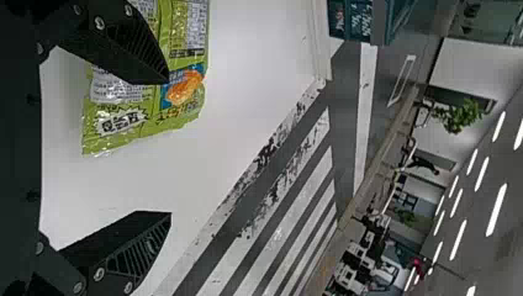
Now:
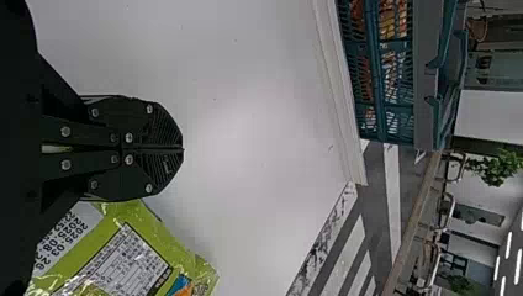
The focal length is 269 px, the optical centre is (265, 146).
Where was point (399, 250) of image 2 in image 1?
[360, 184]
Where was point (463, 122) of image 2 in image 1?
[440, 69]
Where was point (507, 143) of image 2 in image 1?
[473, 95]
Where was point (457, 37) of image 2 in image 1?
out of view
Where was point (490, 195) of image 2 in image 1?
[447, 144]
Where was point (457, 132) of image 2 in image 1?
[432, 81]
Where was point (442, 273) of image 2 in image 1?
[394, 208]
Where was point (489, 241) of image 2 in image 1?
[438, 183]
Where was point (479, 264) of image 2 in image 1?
[426, 202]
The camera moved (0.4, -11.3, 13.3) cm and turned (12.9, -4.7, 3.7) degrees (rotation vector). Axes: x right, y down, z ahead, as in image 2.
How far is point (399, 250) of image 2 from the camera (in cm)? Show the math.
Same point in image 1: (360, 184)
Lens distortion: small
Corrected for the turn = (360, 184) rotated by (-12.9, 4.7, -3.7) degrees = (397, 244)
Disparity in y = 244 - 250 = -6 px, too small to triangulate
Estimated depth ≈ 591.4 cm
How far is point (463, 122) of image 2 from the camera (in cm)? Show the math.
Same point in image 1: (440, 69)
Lens distortion: small
Corrected for the turn = (440, 69) rotated by (-12.9, 4.7, -3.7) degrees = (461, 117)
Disparity in y = 117 - 122 = -5 px, too small to triangulate
Estimated depth ≈ 895.3 cm
